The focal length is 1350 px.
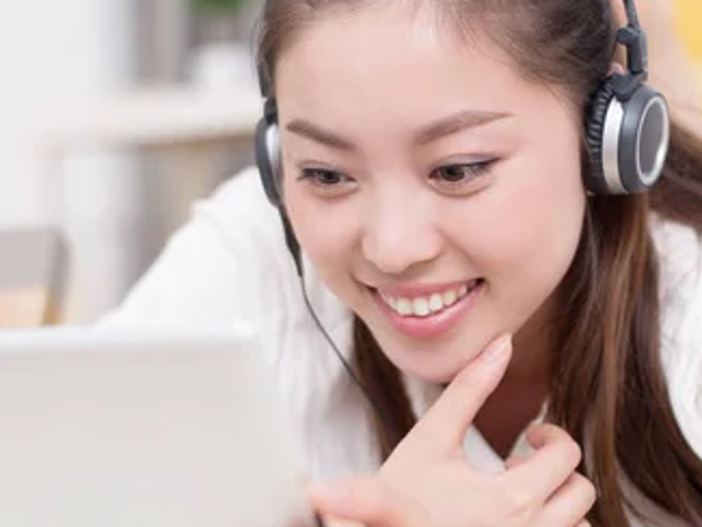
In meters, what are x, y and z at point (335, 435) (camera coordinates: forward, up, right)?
(1.07, -0.14, -0.01)

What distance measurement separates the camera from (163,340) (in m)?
0.53

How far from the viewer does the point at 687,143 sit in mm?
1054

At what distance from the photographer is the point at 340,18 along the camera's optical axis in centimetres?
83

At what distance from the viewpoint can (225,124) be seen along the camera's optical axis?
8.29 feet

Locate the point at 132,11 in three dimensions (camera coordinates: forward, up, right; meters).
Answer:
(3.45, 0.64, -0.55)

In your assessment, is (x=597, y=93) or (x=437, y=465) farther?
(x=597, y=93)

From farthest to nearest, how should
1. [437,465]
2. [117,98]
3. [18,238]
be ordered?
[117,98] → [18,238] → [437,465]

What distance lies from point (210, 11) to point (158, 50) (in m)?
0.33

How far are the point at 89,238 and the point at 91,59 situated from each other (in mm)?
459

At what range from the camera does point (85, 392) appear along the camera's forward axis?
551 millimetres

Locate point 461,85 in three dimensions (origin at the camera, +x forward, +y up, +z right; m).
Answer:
(0.80, 0.10, 0.06)

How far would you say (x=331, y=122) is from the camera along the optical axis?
0.80 metres

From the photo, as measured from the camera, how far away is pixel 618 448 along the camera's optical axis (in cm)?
94

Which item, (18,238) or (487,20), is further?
(18,238)

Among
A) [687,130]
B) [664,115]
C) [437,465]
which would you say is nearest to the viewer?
[437,465]

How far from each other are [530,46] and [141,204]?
2799mm

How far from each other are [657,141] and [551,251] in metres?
0.10

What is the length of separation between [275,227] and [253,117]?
57.2 inches

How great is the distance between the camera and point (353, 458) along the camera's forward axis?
1.05 metres

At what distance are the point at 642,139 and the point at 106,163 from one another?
280 cm

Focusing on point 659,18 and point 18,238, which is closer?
point 18,238

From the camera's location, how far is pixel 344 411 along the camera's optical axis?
1.07 meters
